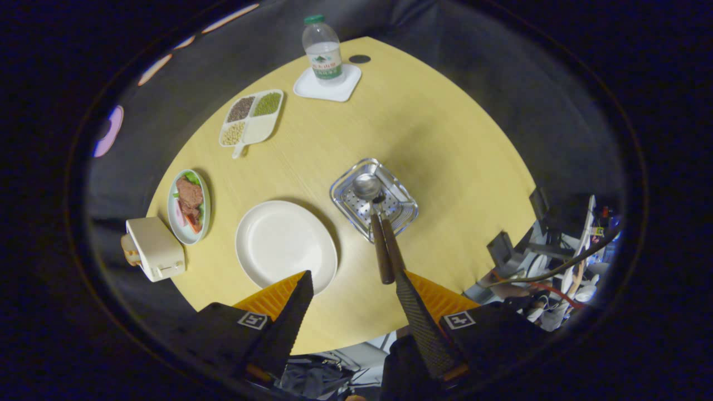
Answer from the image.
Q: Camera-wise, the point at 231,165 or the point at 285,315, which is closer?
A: point at 285,315
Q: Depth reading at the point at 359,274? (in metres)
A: 0.304
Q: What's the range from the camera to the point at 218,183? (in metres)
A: 0.312
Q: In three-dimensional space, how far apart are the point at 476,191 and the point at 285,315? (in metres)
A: 0.357
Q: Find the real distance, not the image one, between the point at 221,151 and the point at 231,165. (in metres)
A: 0.064
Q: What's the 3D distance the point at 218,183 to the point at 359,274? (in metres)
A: 0.371
